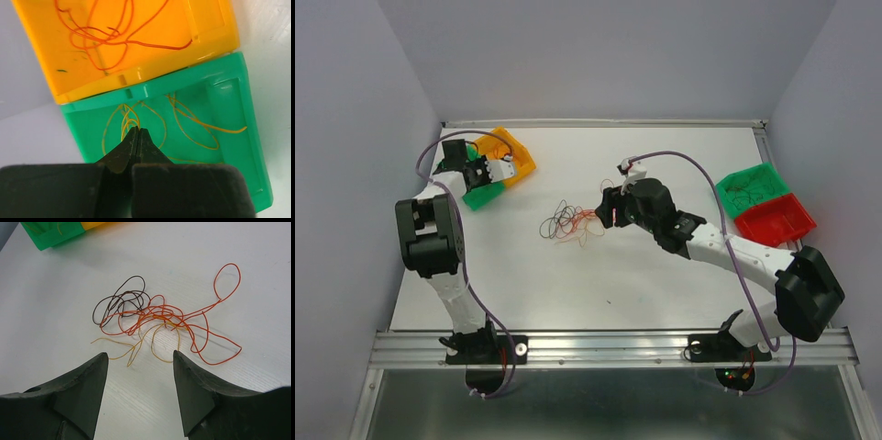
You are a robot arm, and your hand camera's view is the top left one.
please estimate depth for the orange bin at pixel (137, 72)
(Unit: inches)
Approximately 4.0 inches.
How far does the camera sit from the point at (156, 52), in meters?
Approximately 0.174 meters.
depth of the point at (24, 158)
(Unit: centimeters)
Approximately 31.1 centimeters.
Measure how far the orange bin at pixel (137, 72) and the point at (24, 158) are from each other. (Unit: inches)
Approximately 12.4 inches.
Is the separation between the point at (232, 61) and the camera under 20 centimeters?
Yes.
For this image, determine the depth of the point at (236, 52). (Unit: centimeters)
Approximately 10.9 centimeters.
